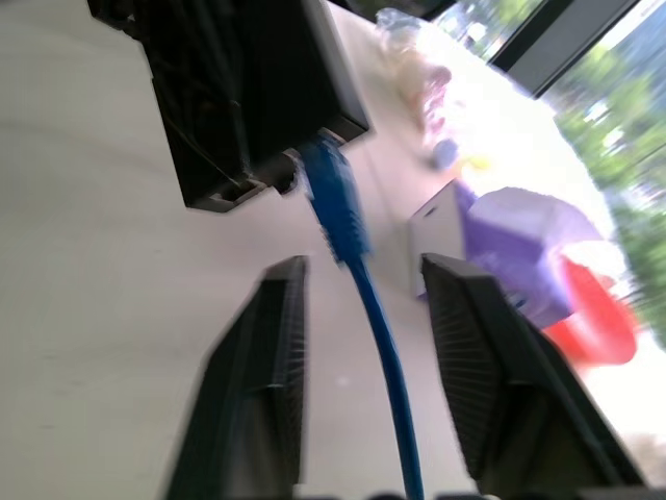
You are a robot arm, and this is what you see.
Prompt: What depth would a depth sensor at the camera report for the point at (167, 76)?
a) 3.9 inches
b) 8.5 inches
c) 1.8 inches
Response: a

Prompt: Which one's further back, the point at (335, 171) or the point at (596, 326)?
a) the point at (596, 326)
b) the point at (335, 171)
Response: a

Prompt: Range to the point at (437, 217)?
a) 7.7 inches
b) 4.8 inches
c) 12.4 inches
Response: c

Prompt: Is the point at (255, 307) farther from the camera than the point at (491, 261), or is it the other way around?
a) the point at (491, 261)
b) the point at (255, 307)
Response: a

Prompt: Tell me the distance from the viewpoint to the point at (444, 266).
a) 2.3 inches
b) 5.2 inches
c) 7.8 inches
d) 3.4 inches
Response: d

